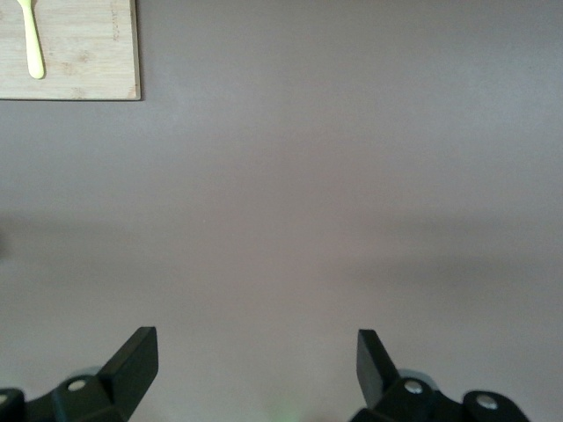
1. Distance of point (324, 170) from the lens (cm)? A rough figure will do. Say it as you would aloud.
Fifty-six centimetres
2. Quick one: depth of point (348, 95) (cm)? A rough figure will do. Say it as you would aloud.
Fifty-four centimetres
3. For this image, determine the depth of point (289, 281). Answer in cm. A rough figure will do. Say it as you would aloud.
Sixty-one centimetres
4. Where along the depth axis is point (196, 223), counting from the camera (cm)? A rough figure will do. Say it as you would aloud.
Sixty centimetres
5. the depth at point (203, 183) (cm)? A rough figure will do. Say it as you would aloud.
Fifty-eight centimetres
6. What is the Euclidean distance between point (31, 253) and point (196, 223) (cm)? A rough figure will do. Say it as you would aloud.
Thirty-two centimetres
